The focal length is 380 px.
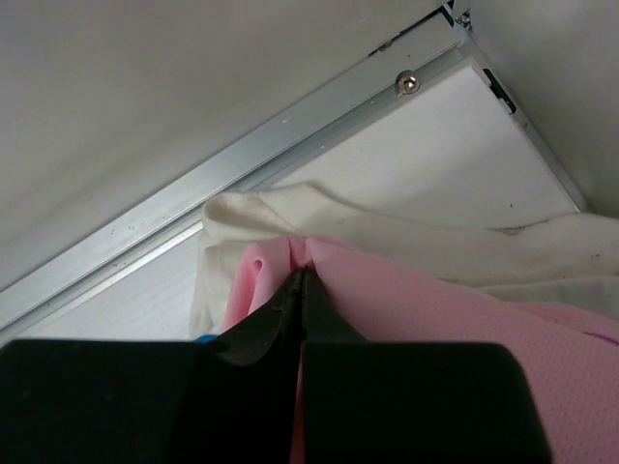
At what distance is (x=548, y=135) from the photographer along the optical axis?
7.59 inches

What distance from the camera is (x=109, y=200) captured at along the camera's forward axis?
0.682ft

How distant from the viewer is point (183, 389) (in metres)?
0.032

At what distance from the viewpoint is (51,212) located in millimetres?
202

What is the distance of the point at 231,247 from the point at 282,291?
0.066m

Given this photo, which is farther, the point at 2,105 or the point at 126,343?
the point at 2,105

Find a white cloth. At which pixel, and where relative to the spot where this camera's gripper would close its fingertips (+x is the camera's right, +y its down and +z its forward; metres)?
(386, 222), offset (0.038, -0.022, 0.030)

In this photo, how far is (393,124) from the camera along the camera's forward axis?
18.8cm

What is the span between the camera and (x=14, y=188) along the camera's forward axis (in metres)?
0.180

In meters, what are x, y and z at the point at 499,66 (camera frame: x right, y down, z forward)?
(0.097, -0.087, 0.201)

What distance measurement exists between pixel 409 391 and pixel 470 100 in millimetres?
182

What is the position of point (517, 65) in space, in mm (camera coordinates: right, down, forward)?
(101, -83, 190)

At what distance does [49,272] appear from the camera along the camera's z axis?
0.715 ft

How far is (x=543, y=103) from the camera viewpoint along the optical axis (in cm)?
18.7

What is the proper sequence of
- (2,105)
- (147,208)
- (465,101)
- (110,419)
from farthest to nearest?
1. (147,208)
2. (465,101)
3. (2,105)
4. (110,419)

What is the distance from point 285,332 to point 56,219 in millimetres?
183

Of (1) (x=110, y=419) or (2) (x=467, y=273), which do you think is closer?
(1) (x=110, y=419)

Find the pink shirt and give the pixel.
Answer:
(434, 308)

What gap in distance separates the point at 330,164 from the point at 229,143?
6.0 cm
